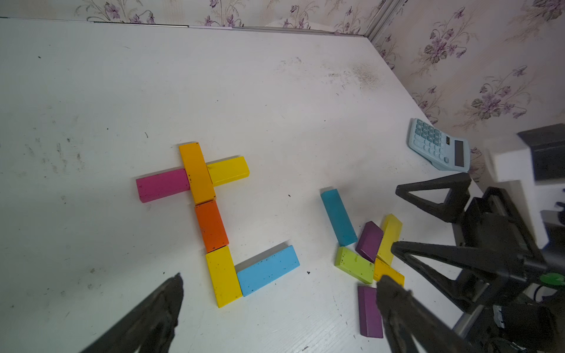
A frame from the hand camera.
Which side would I find the yellow block located at <229, 170> on relative to my fingers, left or right?
A) left
B) right
Answer: A
Is the light blue block located at <267, 270> left or right of the robot hand?
A) right
B) left
Answer: B
How far ahead of the fingertips, along the approach axis, is the amber block located at <197, 173>?
A) 196 millimeters
B) 137 millimeters
Answer: A
fingertips to the yellow block located at <229, 170>, forward component along the approach axis only?
A) 25 millimeters
B) 52 millimeters
C) 215 millimeters
D) 106 millimeters
Answer: C
find the forward offset of the light blue block located at <267, 270> from the fingertips along the tool axis
A) 1170 millimeters
B) 550 millimeters
C) 121 millimeters
D) 258 millimeters
Answer: C
Does the orange block located at <212, 226> lie closer than 100 millimeters to the tips of the claw?
A) Yes
B) No
Answer: B
Distance the end effector must still advance to draw even with the magenta block located at <162, 185>?
A) 87 millimeters
B) 44 millimeters
C) 170 millimeters
D) 23 millimeters
Answer: C
